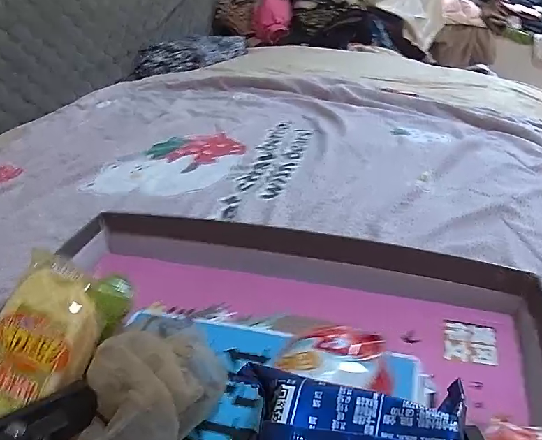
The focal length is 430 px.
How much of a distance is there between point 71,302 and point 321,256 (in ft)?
0.500

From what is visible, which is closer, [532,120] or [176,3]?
[532,120]

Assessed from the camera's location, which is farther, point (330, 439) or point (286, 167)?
point (286, 167)

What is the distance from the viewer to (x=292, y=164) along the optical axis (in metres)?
0.429

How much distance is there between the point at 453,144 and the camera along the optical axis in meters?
0.492

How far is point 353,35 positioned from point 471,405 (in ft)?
5.772

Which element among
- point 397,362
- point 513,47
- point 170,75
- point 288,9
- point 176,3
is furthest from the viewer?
point 513,47

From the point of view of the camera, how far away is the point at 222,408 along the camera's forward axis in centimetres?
18.3

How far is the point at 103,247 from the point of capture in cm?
30.3

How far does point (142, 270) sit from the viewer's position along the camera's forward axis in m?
0.284

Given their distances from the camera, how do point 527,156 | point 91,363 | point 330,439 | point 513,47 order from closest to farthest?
point 330,439
point 91,363
point 527,156
point 513,47

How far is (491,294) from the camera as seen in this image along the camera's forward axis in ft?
0.757

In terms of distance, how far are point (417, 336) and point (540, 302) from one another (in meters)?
0.076

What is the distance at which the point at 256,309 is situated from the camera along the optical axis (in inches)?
9.65

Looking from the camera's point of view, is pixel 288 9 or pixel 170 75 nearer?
pixel 170 75

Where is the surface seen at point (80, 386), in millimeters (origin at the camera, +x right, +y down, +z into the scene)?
(-74, 57, 142)

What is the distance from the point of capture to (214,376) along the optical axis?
0.546ft

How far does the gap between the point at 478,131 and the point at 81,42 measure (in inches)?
36.44

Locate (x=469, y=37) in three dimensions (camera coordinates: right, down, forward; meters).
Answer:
(1.047, -1.122, 2.142)

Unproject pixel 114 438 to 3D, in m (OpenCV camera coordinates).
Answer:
(-0.062, 0.075, 0.137)

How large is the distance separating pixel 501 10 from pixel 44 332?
279.0 cm

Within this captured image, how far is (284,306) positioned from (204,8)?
1.545m

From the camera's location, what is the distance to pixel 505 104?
871 mm
